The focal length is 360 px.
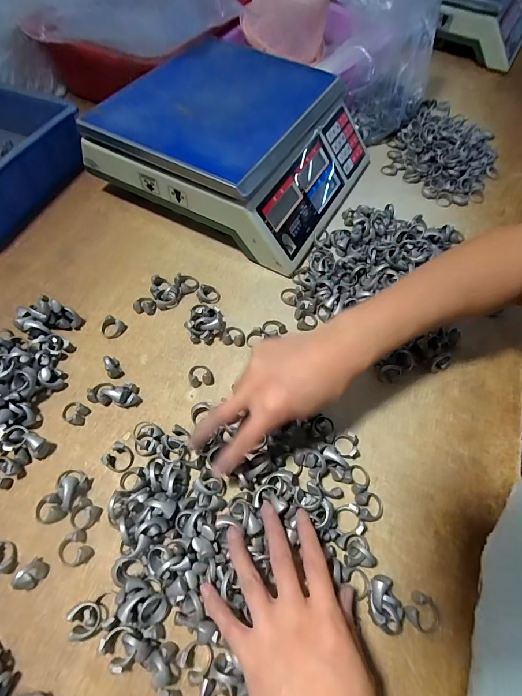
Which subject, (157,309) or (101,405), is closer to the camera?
(101,405)

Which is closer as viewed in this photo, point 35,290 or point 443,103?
point 35,290

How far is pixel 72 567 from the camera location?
0.931 feet

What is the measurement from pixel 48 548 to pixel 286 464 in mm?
206

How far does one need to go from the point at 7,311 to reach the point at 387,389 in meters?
0.42

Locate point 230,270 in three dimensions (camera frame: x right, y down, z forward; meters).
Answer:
(-0.038, -0.095, 0.445)

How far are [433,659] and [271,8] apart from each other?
2.738 feet

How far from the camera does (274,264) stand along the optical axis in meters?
0.43

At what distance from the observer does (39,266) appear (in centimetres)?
42.6

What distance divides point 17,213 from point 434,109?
0.69 meters

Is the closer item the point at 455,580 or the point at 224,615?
the point at 224,615

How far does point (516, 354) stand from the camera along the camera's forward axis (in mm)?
399

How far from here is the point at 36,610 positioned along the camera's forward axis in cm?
26.9

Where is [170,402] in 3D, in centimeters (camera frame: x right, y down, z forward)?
(-9.0, 5.4, 35.6)

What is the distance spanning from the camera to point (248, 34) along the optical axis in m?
0.59

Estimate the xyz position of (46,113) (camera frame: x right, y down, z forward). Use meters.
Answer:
(-0.295, -0.323, 0.494)

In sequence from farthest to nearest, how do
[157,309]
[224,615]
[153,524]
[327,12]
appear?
[327,12] > [157,309] > [153,524] > [224,615]

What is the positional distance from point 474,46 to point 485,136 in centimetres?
29.5

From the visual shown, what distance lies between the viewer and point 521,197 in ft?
1.83

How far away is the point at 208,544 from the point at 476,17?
995 mm

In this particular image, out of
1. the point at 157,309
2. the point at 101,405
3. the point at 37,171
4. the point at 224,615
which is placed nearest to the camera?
the point at 224,615

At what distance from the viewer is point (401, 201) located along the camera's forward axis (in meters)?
0.54

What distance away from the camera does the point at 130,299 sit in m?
0.42
